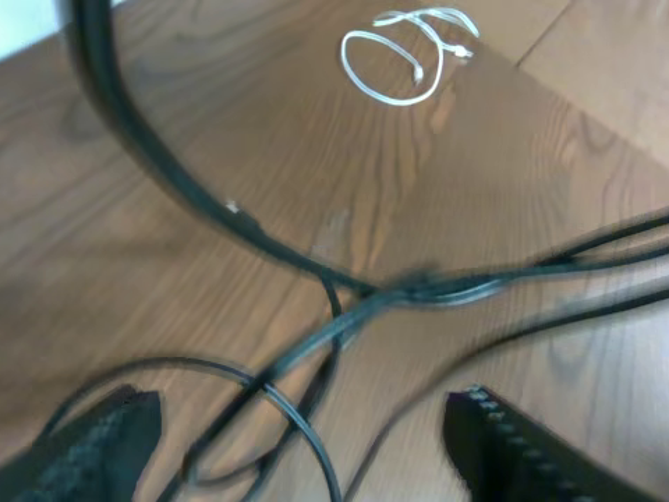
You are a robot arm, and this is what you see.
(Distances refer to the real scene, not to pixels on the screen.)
Between pixel (200, 258) and pixel (229, 283), the distance is 2.9 cm.
In camera coordinates, pixel (229, 283) has a depth of 33.3 cm.
Between pixel (658, 262) and pixel (388, 197), the distance is 38.0 cm.
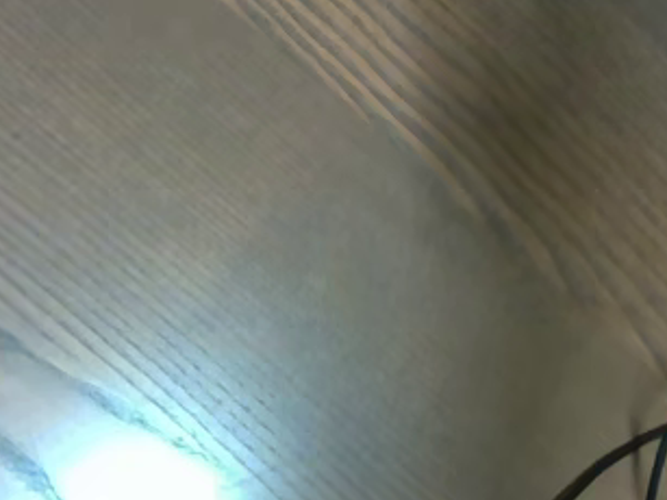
Between pixel (66, 259) and pixel (557, 192), the distance is 25.1 cm.
In camera coordinates, pixel (407, 272) has a depth of 37.1 cm.
Between pixel (407, 272) and pixel (635, 405), the distance is 14.9 cm.
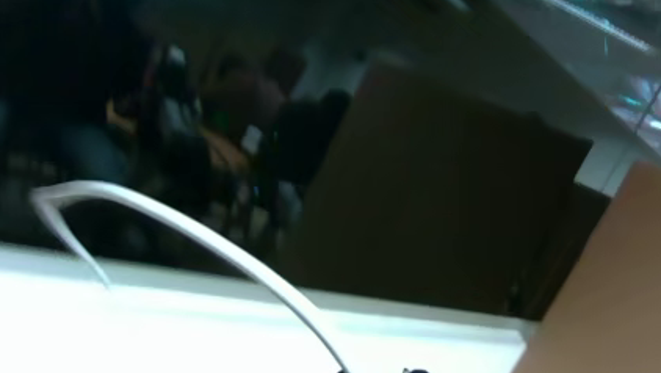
Between pixel (155, 243) and pixel (415, 5), the distance is 39.8 cm.
In camera coordinates, pixel (209, 287) has a depth of 58.3 cm.
Between pixel (19, 91) and pixel (209, 287), the distance is 26.2 cm.
